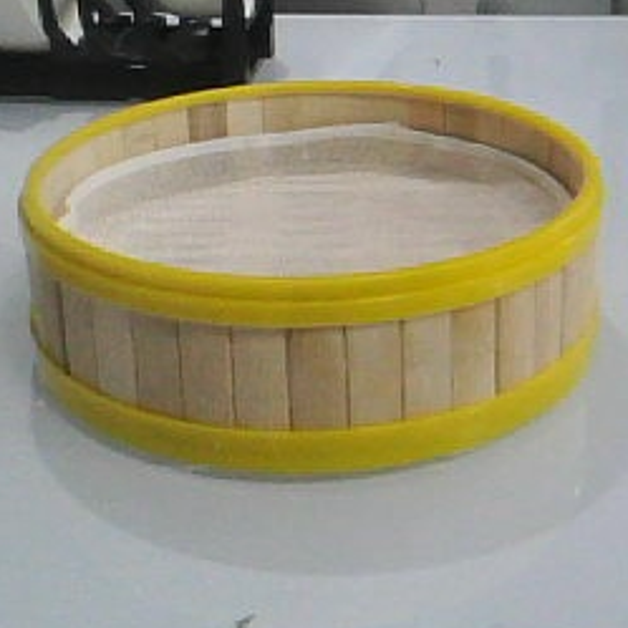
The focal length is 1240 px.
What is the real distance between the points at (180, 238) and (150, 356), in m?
0.12
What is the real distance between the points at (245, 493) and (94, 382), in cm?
6.4
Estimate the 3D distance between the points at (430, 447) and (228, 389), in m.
0.07
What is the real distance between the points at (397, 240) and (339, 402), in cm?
12.5
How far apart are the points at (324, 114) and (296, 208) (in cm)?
6.0
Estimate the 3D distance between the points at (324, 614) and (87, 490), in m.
0.10
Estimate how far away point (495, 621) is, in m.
0.35
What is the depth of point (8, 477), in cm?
40.8
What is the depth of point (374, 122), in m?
0.58
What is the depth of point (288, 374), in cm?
38.8
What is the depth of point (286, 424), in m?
0.39
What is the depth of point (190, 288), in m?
0.38
